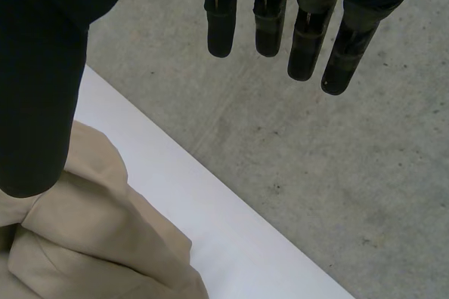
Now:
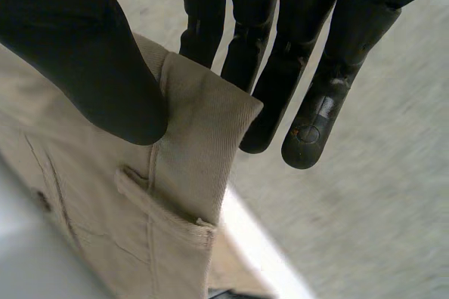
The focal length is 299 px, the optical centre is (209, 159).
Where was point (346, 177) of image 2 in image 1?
[388, 192]
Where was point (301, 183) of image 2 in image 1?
[341, 206]
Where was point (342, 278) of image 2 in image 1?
out of view
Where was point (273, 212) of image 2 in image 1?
[319, 241]
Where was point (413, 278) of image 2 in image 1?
out of view
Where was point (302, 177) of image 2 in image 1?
[341, 201]
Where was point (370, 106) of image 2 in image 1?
[394, 115]
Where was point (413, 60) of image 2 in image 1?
[430, 60]
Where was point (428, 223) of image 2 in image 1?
out of view
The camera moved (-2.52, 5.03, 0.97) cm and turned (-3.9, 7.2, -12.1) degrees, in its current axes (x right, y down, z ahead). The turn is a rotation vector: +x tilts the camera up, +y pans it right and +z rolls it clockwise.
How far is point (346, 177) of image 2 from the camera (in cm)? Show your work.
In image 1: (388, 192)
Lens distortion: small
With the camera's turn undone = (388, 192) rotated by (3.9, -7.2, 12.1) degrees = (331, 201)
Parallax in y = 201 − 177 = 24 px
Pixels from centre = 201 − 159 = 42 px
Depth = (focal length × move down − pixels from centre × move ahead) ÷ parallax = (299 × 5.03 − 42 × 0.97) ÷ 24 = (1503.97 − 40.74) ÷ 24 = 1463.23 ÷ 24 = 61.0 cm
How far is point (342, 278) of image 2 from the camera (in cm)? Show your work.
In image 1: out of view, so can't triangulate
Estimated depth ≈ 62.1 cm
